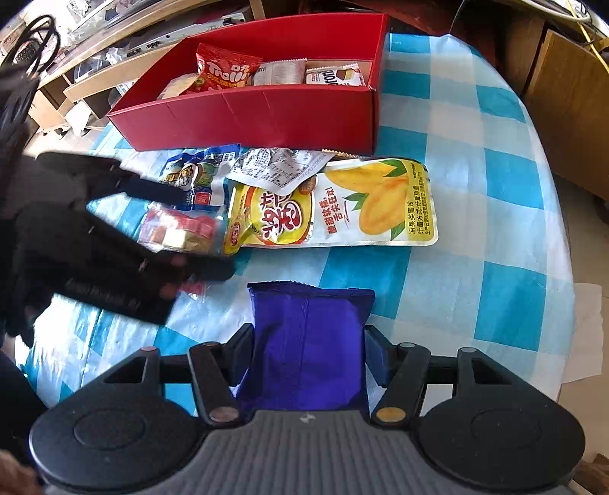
**Question:** Depth reading at the surface at column 280, row 366? No need to be exact.
**Answer:** 125 mm

**Question:** camera to the surface at column 185, row 57 distance pls
No need to be exact.
**Answer:** 290 mm

**Question:** Taking 100 mm as the threshold, is the surface at column 190, row 265 beyond it from the camera?
**Answer:** yes

